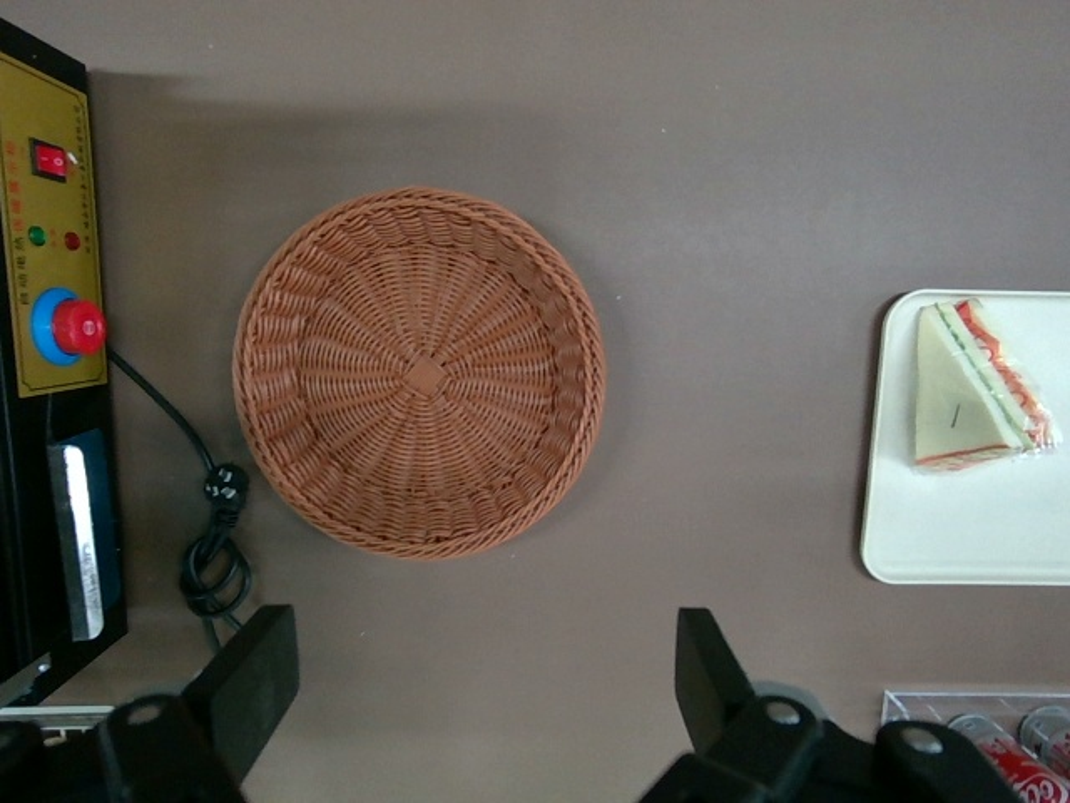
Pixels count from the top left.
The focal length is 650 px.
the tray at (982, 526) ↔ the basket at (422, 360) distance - 527 millimeters
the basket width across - 289 millimeters
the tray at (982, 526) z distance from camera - 590 millimeters
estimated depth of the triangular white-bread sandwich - 513 millimeters
